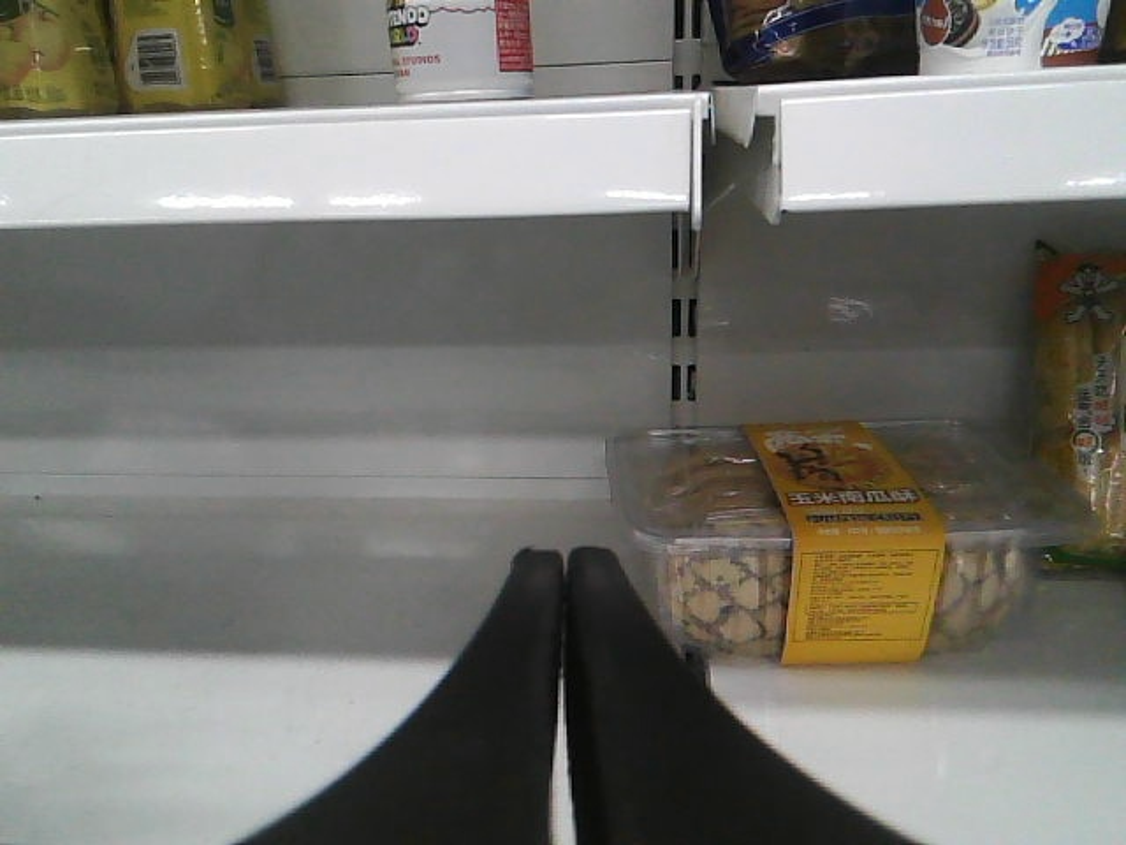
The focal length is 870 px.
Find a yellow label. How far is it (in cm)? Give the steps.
Location: (870, 537)
Edge pixels: (795, 549), (942, 524)
Apparent span = sqrt((942 - 795)^2 + (549 - 524)^2) = 149 px
Actual span: about 7.2 cm
Depth = focal length * actual span / apparent span = 870 * 7.2 / 149 = 42.0 cm
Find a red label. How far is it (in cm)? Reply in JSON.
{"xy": [518, 48], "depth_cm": 31.8}
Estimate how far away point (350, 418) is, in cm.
68.2
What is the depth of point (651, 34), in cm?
56.5
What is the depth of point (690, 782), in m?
0.066
